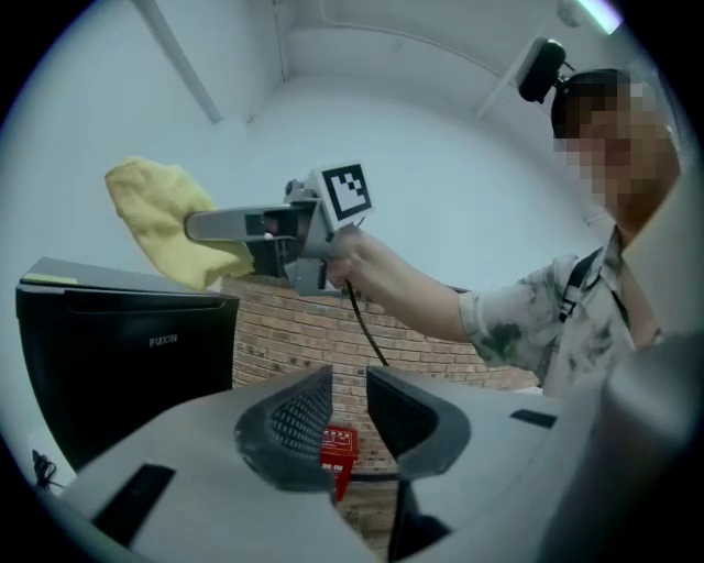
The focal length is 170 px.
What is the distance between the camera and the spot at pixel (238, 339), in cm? 80.7 centimetres.
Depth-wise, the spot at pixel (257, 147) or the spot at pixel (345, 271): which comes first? The spot at pixel (345, 271).
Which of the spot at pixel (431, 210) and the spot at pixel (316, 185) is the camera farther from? The spot at pixel (431, 210).
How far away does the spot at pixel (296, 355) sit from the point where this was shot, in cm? 82.3 centimetres.
